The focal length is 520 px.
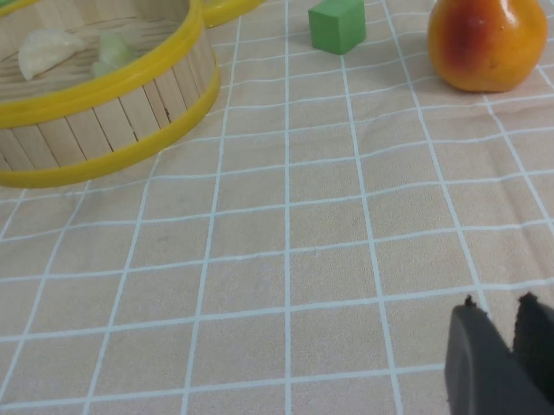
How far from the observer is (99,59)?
458 mm

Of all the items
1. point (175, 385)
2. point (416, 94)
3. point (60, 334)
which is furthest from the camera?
point (416, 94)

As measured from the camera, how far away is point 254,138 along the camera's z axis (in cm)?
39.1

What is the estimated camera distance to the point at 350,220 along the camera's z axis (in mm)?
311

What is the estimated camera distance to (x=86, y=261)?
0.328 metres

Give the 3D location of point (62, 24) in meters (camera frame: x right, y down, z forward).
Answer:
(-0.211, -0.180, 0.520)

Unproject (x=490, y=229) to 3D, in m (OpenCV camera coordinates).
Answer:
(0.117, 0.012, 0.286)

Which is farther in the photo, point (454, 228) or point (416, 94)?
point (416, 94)

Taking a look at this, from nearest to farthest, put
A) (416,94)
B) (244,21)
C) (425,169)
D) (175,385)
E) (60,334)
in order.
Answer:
1. (175,385)
2. (60,334)
3. (425,169)
4. (416,94)
5. (244,21)

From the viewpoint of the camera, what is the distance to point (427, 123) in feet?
1.195

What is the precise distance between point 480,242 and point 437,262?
0.027m

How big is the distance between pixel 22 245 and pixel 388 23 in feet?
1.169

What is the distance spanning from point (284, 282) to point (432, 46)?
20.5 centimetres

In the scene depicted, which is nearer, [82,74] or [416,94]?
[416,94]

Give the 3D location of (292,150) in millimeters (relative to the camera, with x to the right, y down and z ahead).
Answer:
(11, -41, 371)

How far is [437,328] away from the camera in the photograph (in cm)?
24.9

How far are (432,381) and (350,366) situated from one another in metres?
0.037

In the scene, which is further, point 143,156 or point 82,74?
point 82,74

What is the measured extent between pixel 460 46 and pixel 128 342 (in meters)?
0.279

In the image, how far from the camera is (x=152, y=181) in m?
0.374

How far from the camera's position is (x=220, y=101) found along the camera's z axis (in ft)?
1.430

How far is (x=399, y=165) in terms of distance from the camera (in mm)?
338
